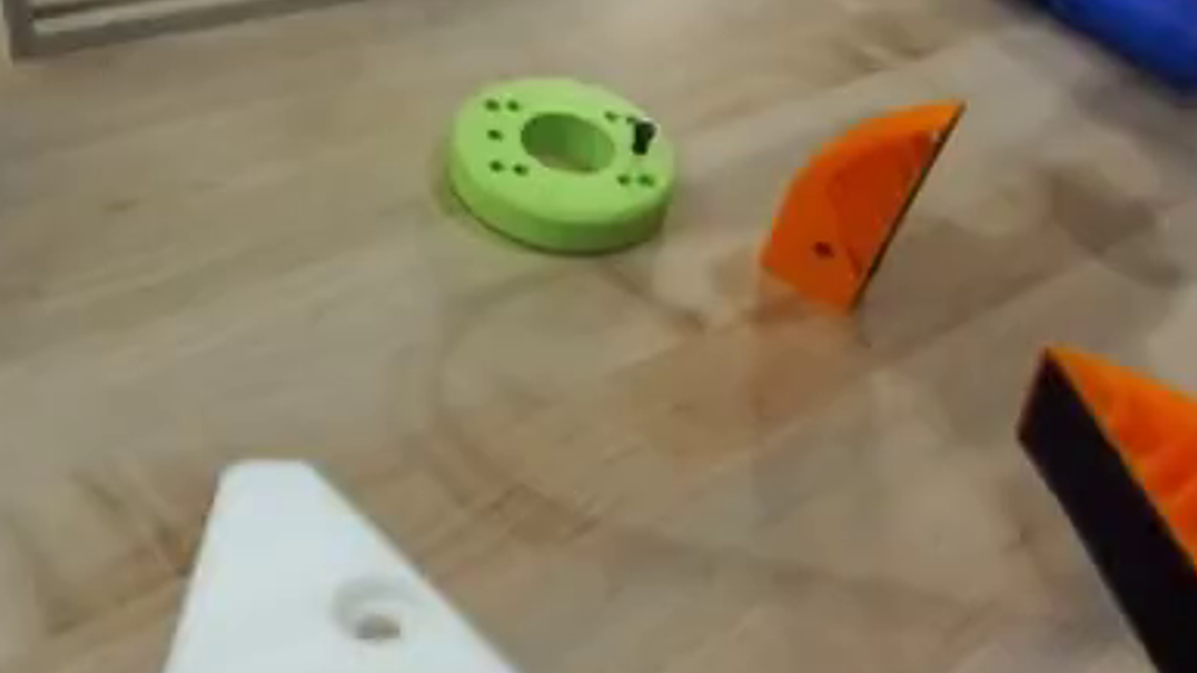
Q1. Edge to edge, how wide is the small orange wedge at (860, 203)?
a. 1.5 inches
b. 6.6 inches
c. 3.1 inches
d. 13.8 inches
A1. a

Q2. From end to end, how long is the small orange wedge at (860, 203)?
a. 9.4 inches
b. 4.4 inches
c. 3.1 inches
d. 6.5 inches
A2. c

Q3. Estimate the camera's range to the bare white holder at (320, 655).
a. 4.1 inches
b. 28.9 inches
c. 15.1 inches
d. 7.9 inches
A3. a

